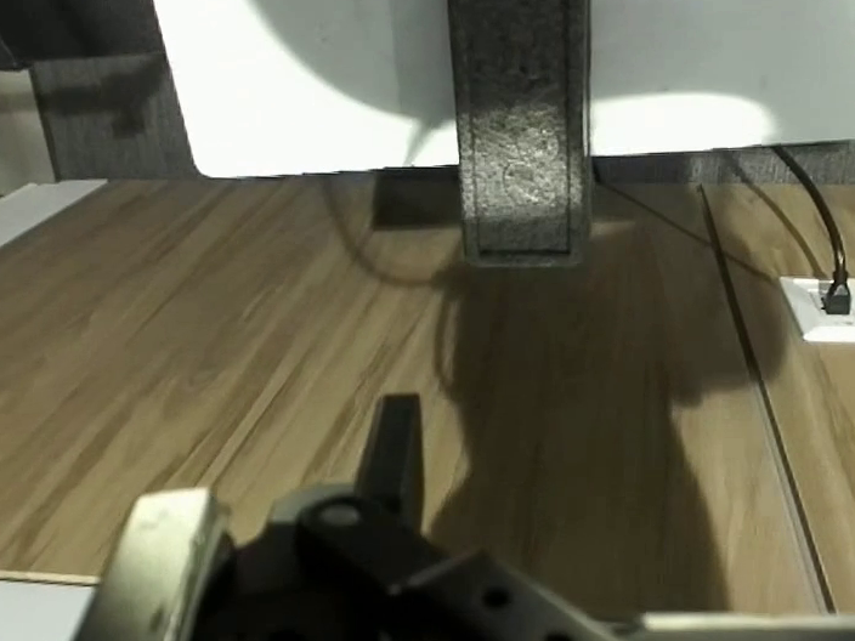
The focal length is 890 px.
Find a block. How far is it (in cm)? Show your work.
Location: (521, 102)
Edges: (454, 98), (589, 98)
Size in the image = 589 − 454 = 135 px
Actual size ≈ 5.0 cm
Depth = focal length × actual size / size in the image = 890 × 5.0 / 135 = 33.0 cm
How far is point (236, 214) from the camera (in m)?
1.206
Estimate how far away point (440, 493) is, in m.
0.640
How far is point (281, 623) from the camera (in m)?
0.113
